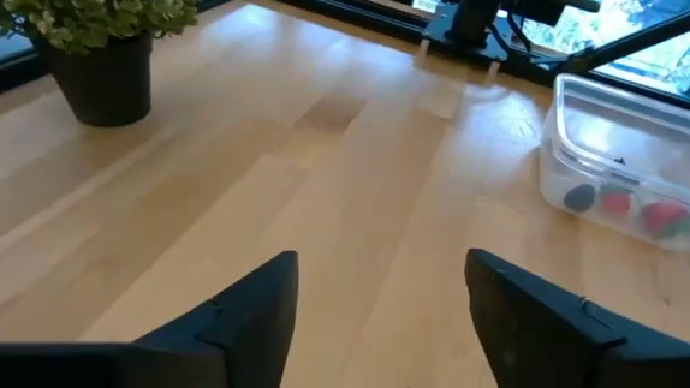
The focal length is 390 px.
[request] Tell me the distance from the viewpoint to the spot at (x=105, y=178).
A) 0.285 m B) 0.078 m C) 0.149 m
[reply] A
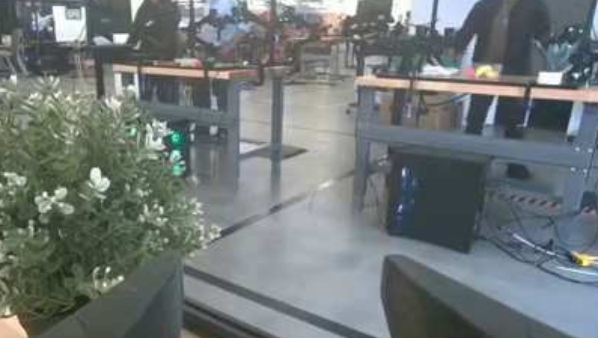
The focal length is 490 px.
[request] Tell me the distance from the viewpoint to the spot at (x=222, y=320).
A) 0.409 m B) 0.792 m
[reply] A
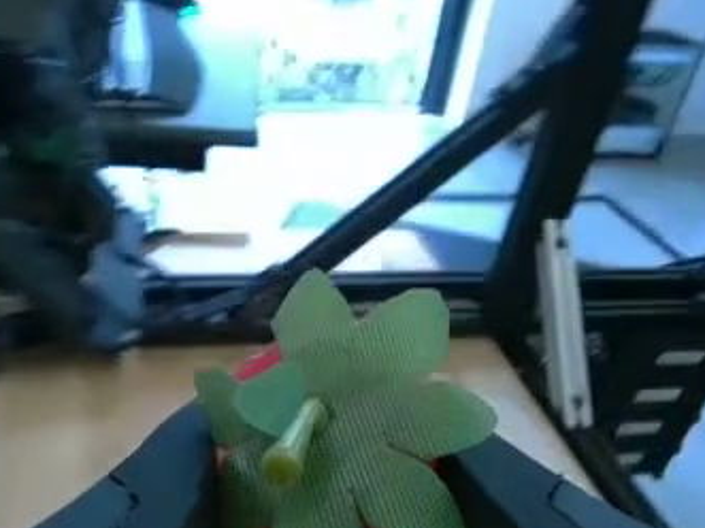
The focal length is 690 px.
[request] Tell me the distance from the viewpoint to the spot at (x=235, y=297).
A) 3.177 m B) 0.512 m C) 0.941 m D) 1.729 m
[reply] B
